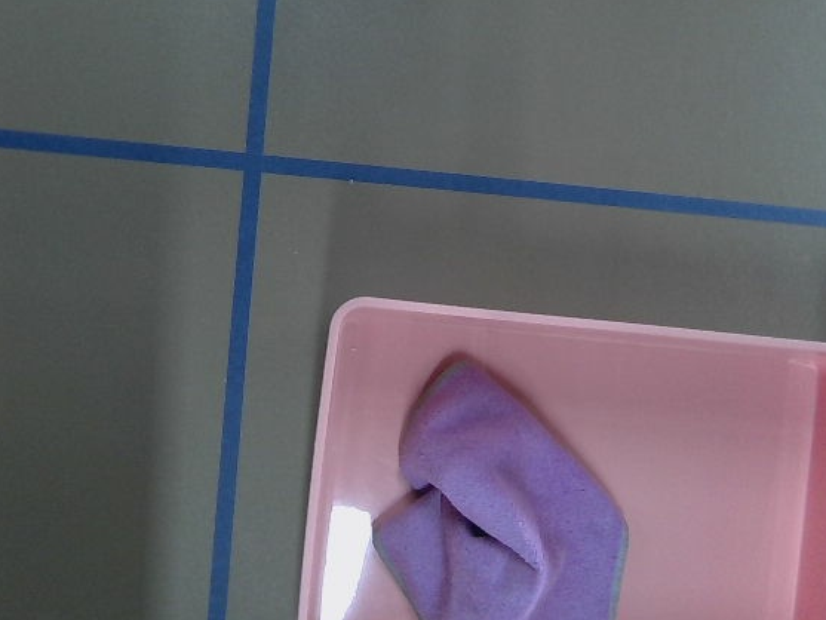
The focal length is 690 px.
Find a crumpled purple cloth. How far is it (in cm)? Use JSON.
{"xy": [504, 524], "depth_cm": 33.8}
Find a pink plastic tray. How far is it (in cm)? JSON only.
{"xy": [355, 450], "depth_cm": 39.6}
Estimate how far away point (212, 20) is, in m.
0.39
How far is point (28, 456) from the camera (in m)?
0.38
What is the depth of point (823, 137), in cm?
42.5
